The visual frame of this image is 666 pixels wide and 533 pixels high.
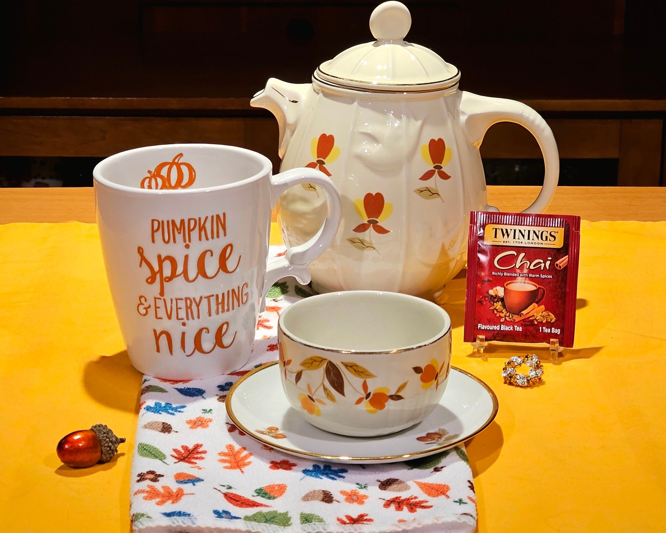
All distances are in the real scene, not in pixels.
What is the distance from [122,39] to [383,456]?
1.71 m

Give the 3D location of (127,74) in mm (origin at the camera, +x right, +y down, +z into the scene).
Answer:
(-430, -402, 1639)

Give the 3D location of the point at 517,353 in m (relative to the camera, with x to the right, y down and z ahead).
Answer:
(0.15, 0.07, 0.63)

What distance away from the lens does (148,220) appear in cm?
53

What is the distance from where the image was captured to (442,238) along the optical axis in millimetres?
666

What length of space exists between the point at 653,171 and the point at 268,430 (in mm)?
1292

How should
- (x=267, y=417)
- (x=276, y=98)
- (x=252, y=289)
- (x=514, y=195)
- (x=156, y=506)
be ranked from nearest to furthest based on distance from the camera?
(x=156, y=506)
(x=267, y=417)
(x=252, y=289)
(x=276, y=98)
(x=514, y=195)

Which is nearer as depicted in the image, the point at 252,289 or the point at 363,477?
the point at 363,477

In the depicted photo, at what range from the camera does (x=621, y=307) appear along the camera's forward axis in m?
0.71

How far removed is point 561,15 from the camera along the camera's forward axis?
77.1 inches

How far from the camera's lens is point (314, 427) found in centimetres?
49

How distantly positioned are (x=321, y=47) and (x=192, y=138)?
20.3 inches

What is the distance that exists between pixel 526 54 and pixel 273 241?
46.6 inches

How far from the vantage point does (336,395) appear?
45 centimetres

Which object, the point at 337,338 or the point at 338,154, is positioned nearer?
the point at 337,338

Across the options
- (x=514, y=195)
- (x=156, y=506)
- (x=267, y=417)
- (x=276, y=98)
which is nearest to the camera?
(x=156, y=506)

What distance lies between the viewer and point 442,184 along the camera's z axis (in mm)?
655

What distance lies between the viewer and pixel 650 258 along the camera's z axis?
0.80 m

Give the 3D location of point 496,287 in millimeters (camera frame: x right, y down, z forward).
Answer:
(132, 17, 635)

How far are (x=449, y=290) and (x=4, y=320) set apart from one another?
0.40 meters

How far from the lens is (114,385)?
57cm

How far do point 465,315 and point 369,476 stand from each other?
0.21 meters

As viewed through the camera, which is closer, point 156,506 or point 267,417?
point 156,506
